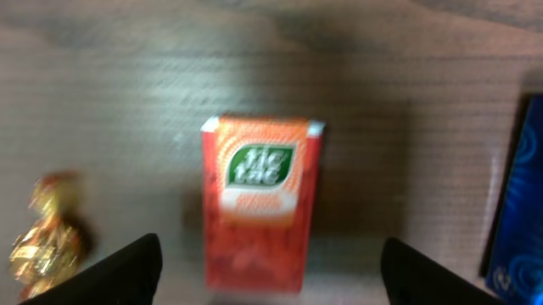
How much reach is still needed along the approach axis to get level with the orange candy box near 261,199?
0.006 m.
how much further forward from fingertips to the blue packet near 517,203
0.016 m.
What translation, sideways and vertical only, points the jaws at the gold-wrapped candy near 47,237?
Left: 0.082 m, up: 0.001 m.
